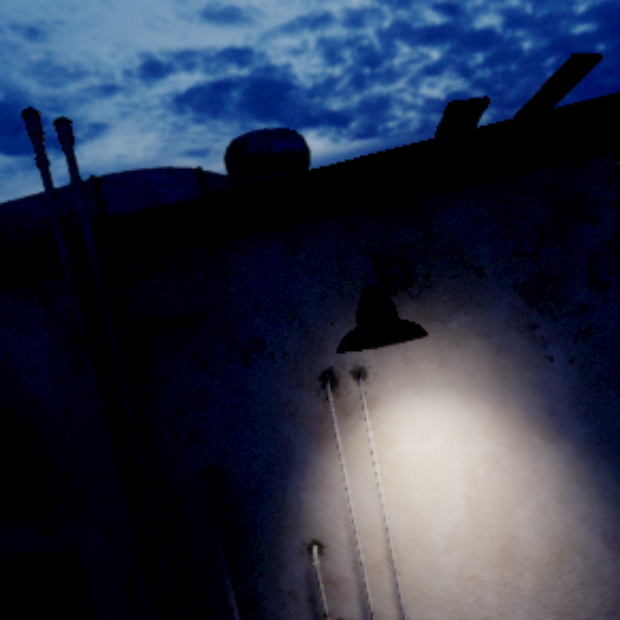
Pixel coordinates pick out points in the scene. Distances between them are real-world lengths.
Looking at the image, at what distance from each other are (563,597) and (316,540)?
1476 millimetres

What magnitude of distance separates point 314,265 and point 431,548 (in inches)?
69.8

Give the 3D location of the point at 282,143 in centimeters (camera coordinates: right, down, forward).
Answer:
(-17, -111, 477)

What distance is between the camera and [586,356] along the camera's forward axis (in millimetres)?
3432

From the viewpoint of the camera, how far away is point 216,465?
168 inches

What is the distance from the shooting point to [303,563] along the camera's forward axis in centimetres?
411

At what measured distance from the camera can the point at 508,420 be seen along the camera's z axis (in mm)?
3599

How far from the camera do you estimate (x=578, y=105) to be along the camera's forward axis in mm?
3292

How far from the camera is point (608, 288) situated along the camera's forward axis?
337 centimetres

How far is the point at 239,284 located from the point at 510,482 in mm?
1931

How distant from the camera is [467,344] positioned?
3.65 metres

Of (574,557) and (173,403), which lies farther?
(173,403)

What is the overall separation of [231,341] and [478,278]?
1519 mm

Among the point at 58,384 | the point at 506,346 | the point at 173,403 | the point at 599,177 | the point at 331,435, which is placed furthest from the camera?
the point at 58,384

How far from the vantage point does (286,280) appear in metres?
4.00

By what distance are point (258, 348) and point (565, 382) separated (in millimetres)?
1766

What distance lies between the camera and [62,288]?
455 centimetres

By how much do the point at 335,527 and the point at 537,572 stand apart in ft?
3.95

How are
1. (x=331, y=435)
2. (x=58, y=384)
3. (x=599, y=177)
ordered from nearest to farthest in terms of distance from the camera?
(x=599, y=177) < (x=331, y=435) < (x=58, y=384)

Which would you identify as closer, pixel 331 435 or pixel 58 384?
pixel 331 435

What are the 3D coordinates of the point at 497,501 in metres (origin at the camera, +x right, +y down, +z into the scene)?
(1.05, 1.07, 3.65)

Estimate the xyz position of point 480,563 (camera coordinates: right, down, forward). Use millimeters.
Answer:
(981, 1452, 3714)

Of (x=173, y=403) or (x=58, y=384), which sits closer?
(x=173, y=403)
